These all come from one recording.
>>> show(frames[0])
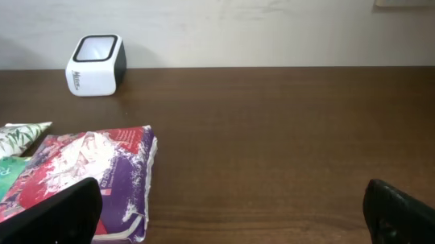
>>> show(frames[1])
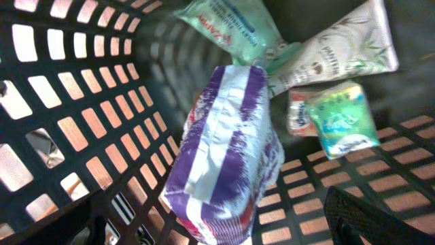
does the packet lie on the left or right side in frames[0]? Left.
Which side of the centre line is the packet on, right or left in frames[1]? Right.
